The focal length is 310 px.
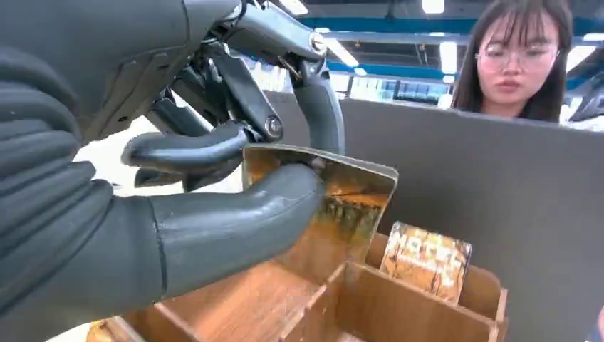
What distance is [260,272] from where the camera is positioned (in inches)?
10.29

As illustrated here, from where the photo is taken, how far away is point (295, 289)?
0.244 metres

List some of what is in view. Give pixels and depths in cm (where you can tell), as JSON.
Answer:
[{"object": "box", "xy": [342, 299], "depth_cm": 21.0}, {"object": "card", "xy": [342, 192]}]
